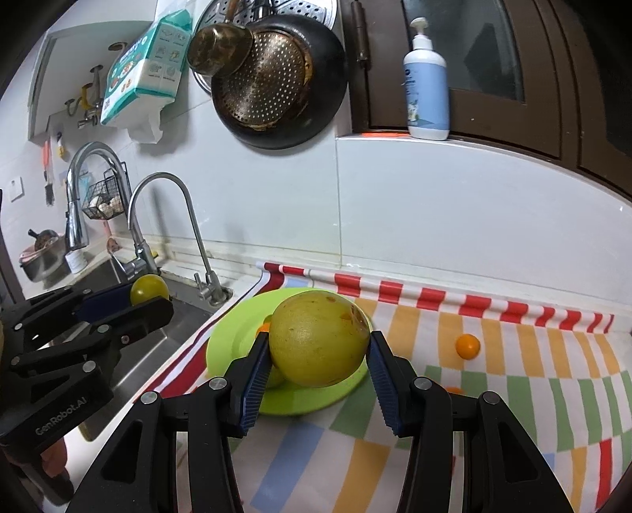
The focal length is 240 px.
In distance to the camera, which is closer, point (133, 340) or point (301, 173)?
point (133, 340)

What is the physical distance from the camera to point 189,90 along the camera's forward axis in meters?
0.327

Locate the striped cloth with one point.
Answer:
(533, 374)

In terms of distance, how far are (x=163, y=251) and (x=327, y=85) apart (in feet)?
2.015

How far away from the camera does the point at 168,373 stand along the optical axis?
0.270 m

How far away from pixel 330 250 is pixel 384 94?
27.5 cm

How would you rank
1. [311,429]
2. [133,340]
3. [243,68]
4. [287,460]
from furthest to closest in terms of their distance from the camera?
[243,68] → [311,429] → [287,460] → [133,340]

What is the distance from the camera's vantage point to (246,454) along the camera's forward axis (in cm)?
18.4

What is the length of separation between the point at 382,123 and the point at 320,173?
0.439ft

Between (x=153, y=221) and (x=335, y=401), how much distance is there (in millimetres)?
675

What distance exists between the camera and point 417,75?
8.51 inches

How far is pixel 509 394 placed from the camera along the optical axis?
200mm

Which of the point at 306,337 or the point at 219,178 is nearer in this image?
the point at 306,337

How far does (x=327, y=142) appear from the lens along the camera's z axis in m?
0.309

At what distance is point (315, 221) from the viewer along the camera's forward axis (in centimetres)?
38.5

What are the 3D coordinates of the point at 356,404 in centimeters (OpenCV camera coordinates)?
(4.0, 14.4, 23.3)

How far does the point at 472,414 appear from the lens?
6.1 cm

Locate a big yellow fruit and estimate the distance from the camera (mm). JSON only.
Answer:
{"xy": [319, 343], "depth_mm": 99}

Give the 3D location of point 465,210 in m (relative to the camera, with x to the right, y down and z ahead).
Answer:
(0.198, -0.084, 0.281)
